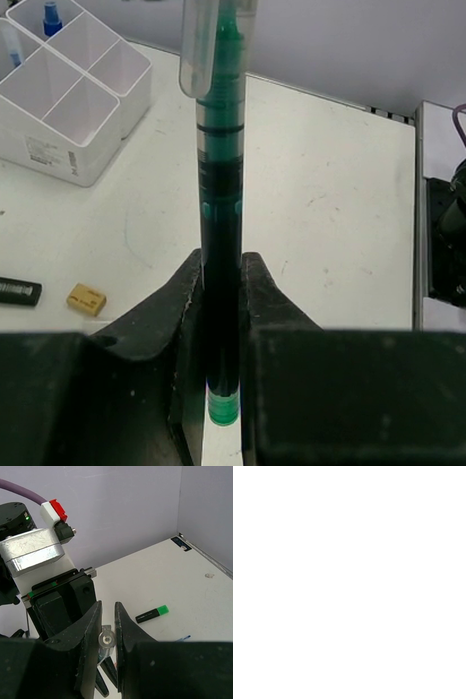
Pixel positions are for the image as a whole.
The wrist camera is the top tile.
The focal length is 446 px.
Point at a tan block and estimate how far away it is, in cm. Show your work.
Position in the image: (85, 297)
Edges: (70, 292), (102, 308)
Span in the image = sqrt((102 - 70)^2 + (308 - 292)^2) = 36 px
Physical span ≈ 3.6 cm
Distance from the camera = focal length * physical span / span in the image = 446 * 3.6 / 36 = 44.6 cm
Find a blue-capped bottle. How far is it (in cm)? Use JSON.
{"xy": [52, 17], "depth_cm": 55.1}
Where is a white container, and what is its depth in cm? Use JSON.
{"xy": [49, 87], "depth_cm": 54.8}
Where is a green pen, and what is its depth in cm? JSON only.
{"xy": [220, 196], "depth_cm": 9.8}
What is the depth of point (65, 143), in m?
0.484
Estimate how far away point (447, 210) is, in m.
0.564
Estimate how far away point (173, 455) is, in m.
0.074
